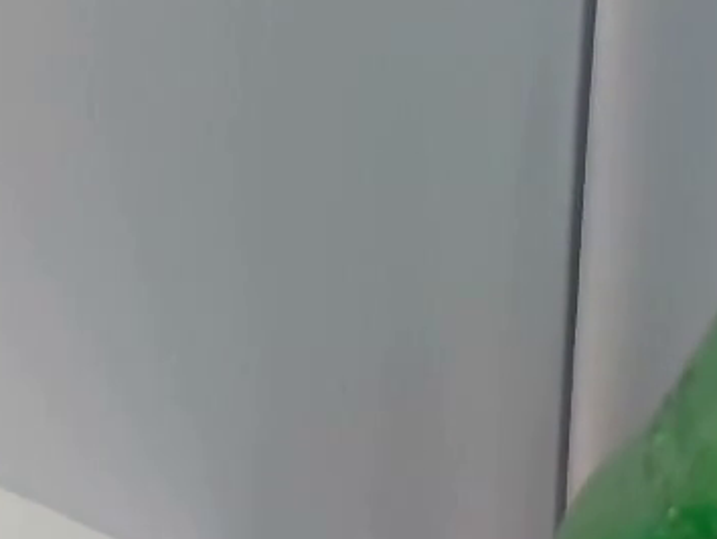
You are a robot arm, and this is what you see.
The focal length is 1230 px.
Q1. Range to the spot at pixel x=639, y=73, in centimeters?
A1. Roughly 27.5 cm.

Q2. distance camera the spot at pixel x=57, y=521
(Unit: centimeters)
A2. I'd estimate 45.6 cm.

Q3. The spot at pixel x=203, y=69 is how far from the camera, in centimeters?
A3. It's about 35.9 cm away.

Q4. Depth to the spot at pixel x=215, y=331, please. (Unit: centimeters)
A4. 38.1 cm, roughly.

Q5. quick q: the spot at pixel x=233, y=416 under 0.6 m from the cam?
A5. yes

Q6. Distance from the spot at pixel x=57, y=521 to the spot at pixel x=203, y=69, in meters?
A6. approx 0.192 m

